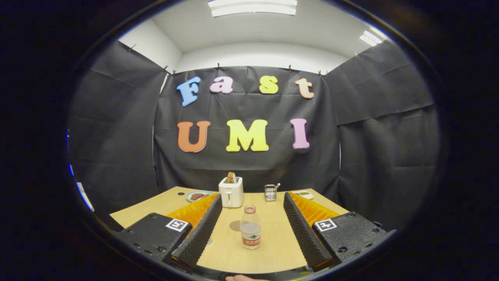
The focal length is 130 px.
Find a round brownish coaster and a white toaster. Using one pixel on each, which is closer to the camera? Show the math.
Round brownish coaster: pixel (235, 225), depth ≈ 44.0 cm
White toaster: pixel (230, 192), depth ≈ 60.8 cm
Comparison: 44.0 < 60.8
Closer: round brownish coaster
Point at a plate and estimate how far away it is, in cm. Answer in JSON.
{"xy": [188, 196], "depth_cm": 68.5}
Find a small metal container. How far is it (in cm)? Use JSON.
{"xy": [270, 192], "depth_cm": 72.9}
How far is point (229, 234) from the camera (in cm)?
37.5
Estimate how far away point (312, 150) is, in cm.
104.3
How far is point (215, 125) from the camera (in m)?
1.039
